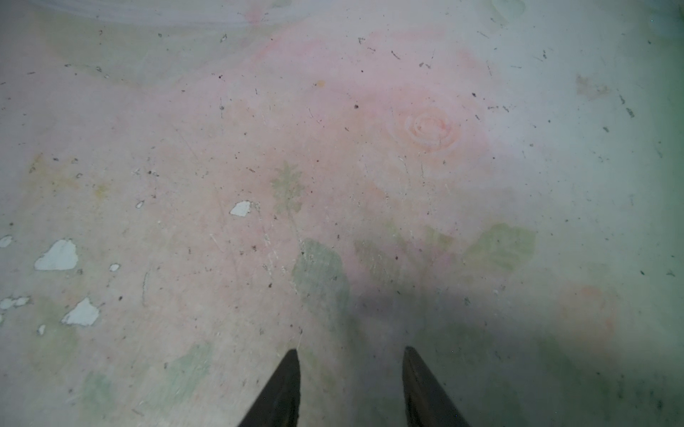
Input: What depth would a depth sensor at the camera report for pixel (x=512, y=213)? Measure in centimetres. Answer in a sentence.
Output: The scene depth at pixel (x=512, y=213) is 16.1 cm.
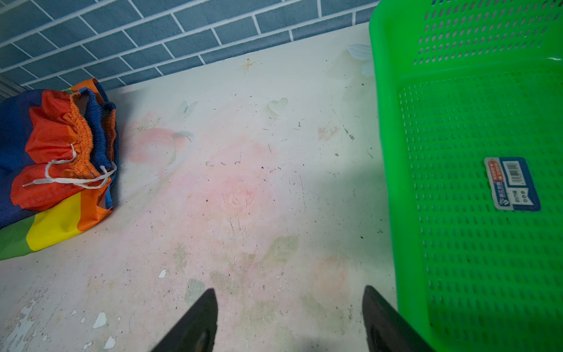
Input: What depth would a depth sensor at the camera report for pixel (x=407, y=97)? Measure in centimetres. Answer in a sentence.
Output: The scene depth at pixel (x=407, y=97) is 27.1 cm.
